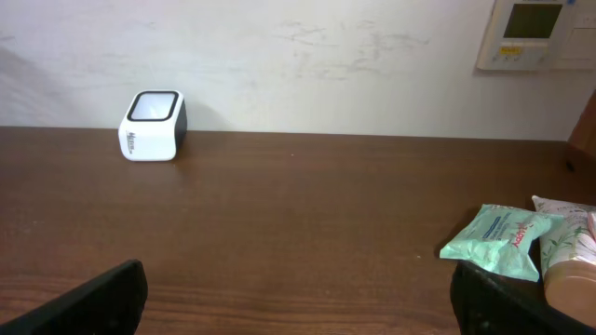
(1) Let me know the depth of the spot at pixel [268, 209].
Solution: 0.404 metres
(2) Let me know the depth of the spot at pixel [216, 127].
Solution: 0.648 metres
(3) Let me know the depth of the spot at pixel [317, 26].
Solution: 0.552 metres
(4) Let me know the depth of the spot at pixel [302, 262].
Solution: 0.325 metres
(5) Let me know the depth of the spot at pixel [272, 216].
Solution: 0.393 metres
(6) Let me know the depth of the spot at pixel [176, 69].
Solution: 0.594 metres
